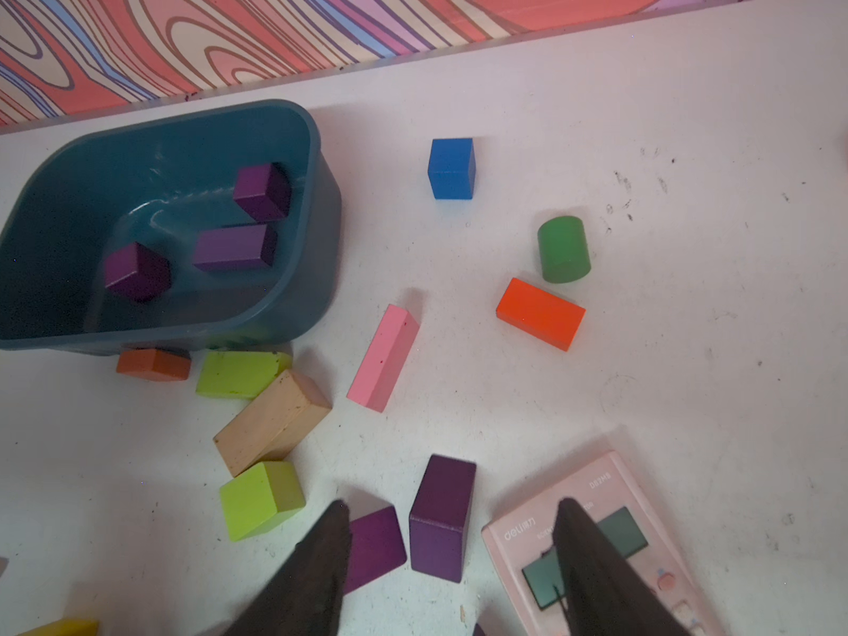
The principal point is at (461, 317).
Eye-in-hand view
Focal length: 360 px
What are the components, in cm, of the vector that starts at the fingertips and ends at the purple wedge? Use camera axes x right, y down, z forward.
(-4.3, 6.6, 10.4)
